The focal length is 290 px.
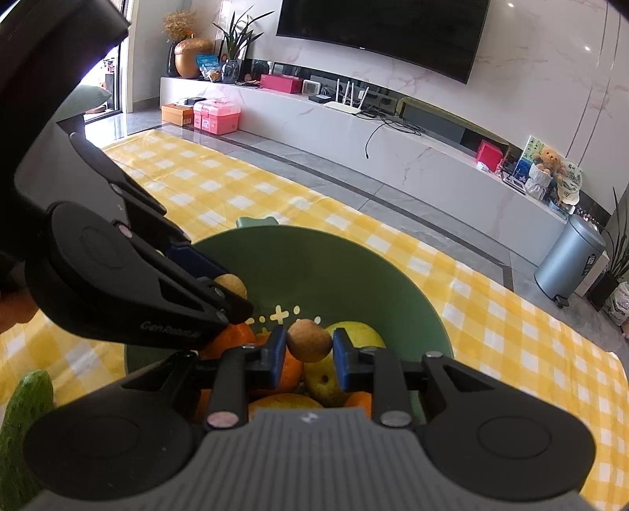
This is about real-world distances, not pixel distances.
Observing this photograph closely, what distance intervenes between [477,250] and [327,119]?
1027 mm

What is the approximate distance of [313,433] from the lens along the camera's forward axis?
0.05 m

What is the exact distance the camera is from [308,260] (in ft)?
0.77

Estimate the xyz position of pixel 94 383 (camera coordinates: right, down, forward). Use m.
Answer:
(-0.166, 0.091, 0.167)

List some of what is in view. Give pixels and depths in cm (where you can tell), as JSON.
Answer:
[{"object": "green cucumber", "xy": [24, 417]}, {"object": "bowl", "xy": [315, 236], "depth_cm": 22.6}]

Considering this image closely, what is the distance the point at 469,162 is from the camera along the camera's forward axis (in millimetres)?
1278

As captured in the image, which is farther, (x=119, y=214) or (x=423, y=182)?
(x=423, y=182)

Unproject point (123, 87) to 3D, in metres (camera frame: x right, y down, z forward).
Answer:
(-1.589, -1.510, 1.780)

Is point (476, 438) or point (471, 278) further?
point (471, 278)

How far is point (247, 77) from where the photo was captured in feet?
5.78

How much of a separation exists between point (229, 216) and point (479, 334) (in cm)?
32.7

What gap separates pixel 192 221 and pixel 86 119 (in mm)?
2532

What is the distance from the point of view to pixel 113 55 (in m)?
1.64

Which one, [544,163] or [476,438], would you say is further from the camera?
[544,163]

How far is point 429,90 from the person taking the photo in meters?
1.32

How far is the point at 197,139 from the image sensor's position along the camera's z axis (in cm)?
158.8

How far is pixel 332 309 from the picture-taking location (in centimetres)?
24.7

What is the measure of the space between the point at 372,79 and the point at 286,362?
5.704 ft
